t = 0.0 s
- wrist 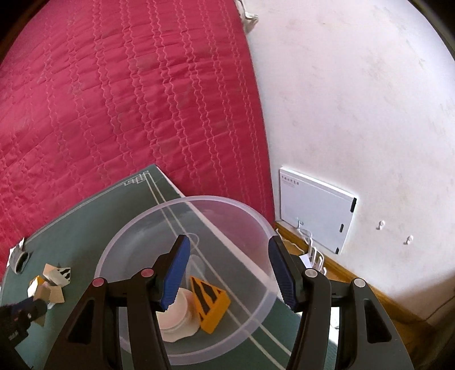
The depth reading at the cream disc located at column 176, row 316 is 12.1 centimeters.
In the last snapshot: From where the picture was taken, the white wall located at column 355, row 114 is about 39.6 centimeters away.
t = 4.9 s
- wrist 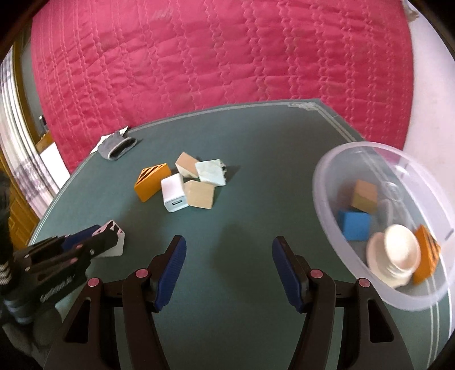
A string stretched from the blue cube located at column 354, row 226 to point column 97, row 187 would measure 41.7 centimeters.
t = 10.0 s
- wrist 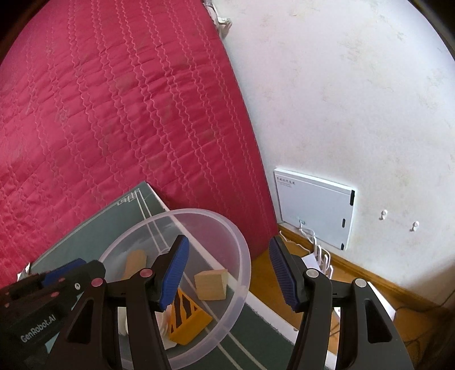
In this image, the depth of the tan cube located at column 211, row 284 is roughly 15.5 centimeters.
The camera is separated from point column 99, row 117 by 40.2 centimeters.
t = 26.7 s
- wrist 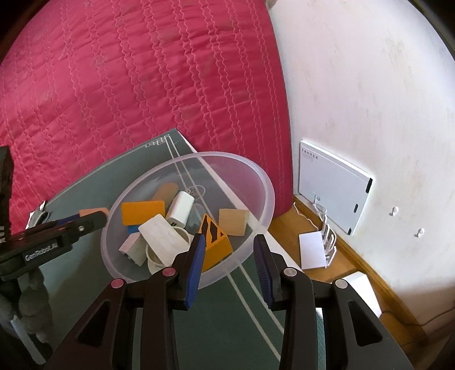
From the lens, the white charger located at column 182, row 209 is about 20.7 centimeters away.
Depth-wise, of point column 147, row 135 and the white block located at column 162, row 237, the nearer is the white block located at column 162, row 237.
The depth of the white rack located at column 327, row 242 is 80.4 centimeters.
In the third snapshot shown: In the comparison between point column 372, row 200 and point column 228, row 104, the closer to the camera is point column 372, row 200.
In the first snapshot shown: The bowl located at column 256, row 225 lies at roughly 19.7 centimeters from the camera.
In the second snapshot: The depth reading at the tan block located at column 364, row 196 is 12.7 centimeters.
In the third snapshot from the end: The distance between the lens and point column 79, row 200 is 26.9 centimeters.
